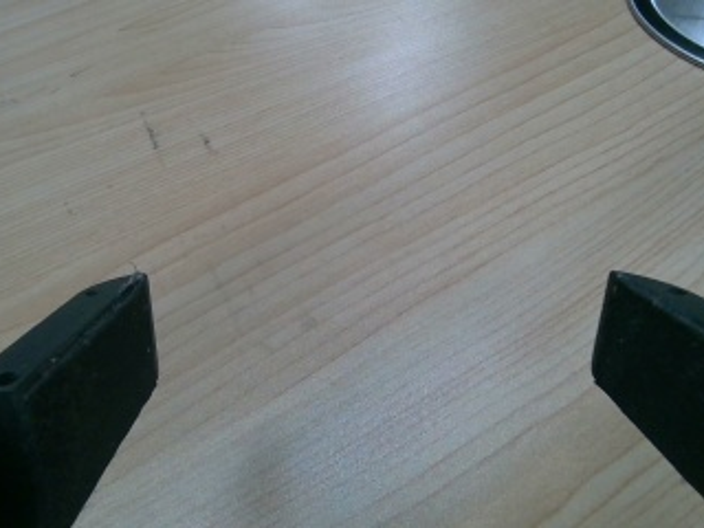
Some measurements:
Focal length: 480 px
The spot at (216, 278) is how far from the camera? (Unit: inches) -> Approximately 6.7 in.
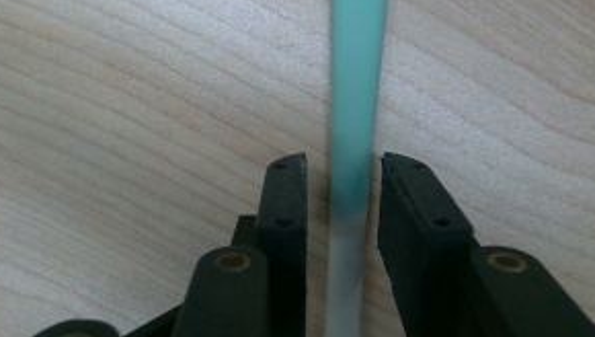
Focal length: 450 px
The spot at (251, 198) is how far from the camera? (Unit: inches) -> Approximately 4.7 in.
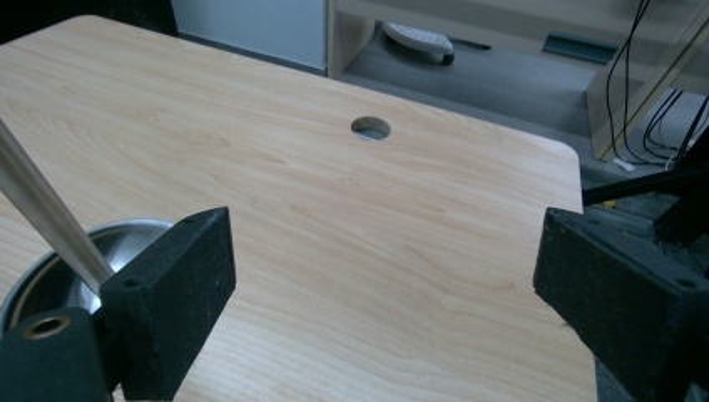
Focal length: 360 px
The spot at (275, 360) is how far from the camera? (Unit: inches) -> Approximately 10.1 in.
